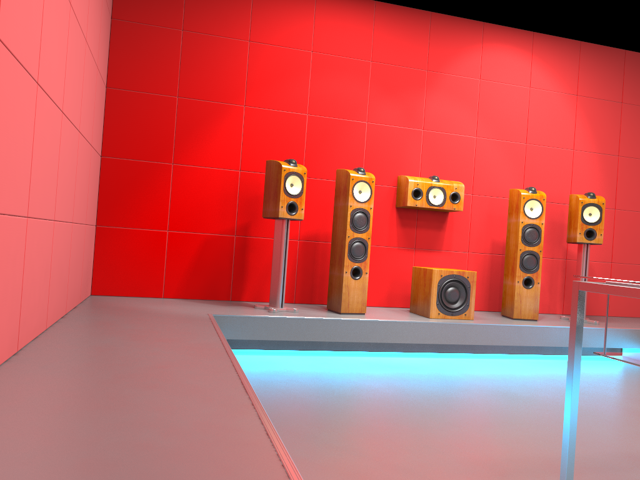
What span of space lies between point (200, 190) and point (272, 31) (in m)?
1.36

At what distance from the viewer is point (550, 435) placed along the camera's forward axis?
2305 mm

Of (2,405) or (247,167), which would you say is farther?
(247,167)

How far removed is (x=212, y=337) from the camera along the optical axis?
2.63m

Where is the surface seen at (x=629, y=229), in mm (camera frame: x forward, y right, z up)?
(5217, 2915, 97)

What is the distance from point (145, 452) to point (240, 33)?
12.0 ft

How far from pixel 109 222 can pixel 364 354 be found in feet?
6.71

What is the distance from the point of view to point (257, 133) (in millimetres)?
4282

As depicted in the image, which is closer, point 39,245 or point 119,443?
point 119,443

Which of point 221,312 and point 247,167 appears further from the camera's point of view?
point 247,167

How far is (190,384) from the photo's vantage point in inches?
69.8

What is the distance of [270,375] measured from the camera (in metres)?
3.00

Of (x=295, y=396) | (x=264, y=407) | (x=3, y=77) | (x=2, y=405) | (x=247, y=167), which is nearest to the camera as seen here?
(x=2, y=405)

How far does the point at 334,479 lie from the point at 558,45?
4.62 meters

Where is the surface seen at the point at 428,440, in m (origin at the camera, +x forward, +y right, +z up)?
(2.14, 0.42, -0.77)

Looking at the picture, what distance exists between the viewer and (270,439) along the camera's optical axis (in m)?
1.33

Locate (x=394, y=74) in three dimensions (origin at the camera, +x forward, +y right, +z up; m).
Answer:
(4.57, 0.61, 1.36)

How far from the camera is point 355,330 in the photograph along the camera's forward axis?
3.67 metres

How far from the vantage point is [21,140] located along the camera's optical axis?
1.90 m

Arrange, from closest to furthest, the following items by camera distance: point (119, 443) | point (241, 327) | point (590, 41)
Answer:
point (119, 443)
point (241, 327)
point (590, 41)

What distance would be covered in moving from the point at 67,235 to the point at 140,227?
45.7 inches

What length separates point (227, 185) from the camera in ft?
13.9

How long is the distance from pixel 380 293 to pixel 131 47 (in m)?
2.67
